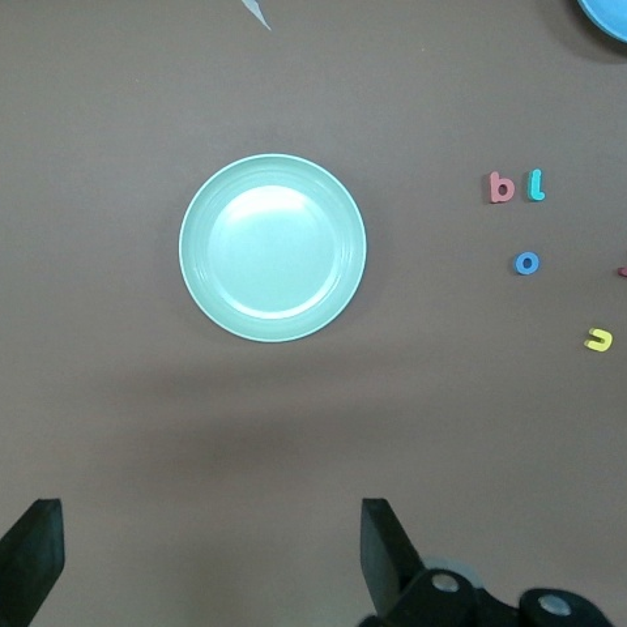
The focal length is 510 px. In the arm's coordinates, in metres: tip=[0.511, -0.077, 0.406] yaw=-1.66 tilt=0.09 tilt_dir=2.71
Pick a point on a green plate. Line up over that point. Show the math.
Green plate: at (272, 248)
Going straight down, the gripper lands at: (247, 311)
Gap right in the picture ≈ 0.028 m
Gap up in the picture ≈ 0.068 m
Picture right, in the arm's axes = (cos(yaw), sin(yaw)) = (cos(-1.66), sin(-1.66)) = (-0.089, -0.996)
Picture up, in the arm's axes = (-sin(yaw), cos(yaw)) = (0.996, -0.089)
Move = gap right × picture right + gap up × picture up = 0.028 × (-0.089, -0.996) + 0.068 × (0.996, -0.089) = (0.065, -0.034) m
Goal = tip + move = (0.511, -0.077) + (0.065, -0.034) = (0.576, -0.111) m
Distance to move = √(0.065² + (-0.034)²) = 0.073 m
Lined up to begin with (within 0.02 m)? 0.073 ≥ 0.02, so no
